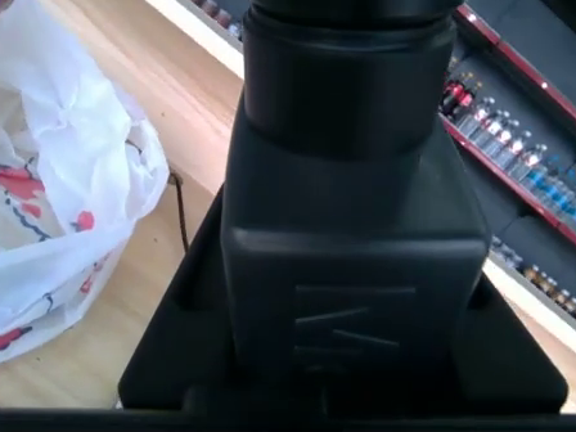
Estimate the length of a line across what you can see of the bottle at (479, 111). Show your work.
Real span ~ 23.3 cm
Edge pixels: (459, 132), (492, 99)
Span in pixels = sqrt((492 - 459)**2 + (132 - 99)**2) = 47 px
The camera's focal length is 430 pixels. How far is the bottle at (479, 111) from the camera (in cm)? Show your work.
Depth = focal length * real span / span in pixels = 430 * 23.3 / 47 = 213.2 cm
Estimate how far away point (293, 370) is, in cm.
7.3
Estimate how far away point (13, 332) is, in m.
0.229
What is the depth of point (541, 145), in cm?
213.2
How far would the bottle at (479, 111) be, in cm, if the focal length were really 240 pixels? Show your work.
Depth = focal length * real span / span in pixels = 240 * 23.3 / 47 = 119.0 cm
